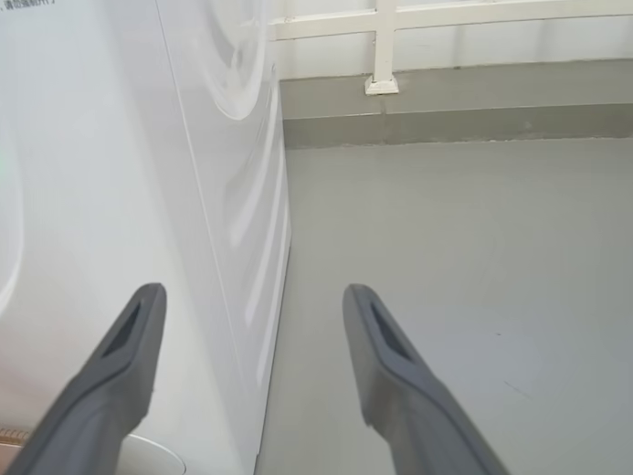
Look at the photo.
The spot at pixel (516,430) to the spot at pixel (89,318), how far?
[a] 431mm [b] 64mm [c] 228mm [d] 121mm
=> a
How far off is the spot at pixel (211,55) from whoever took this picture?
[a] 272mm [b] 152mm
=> a
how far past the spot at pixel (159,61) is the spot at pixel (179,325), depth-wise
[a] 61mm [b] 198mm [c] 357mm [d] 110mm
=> a
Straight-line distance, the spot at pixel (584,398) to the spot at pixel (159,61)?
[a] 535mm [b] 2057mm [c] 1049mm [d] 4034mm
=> a
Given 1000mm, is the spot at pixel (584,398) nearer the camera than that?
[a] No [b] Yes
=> b
